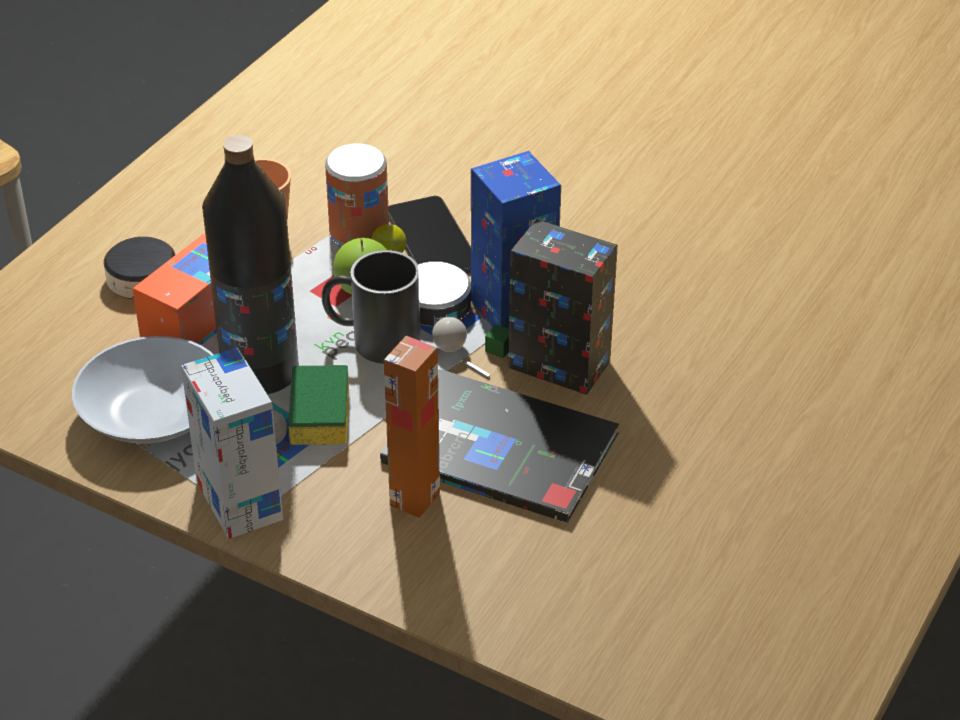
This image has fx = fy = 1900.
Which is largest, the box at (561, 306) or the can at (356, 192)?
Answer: the box
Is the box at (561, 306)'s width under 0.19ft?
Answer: no
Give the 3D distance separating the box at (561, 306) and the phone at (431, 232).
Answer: roughly 1.1ft
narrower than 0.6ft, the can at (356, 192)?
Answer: yes
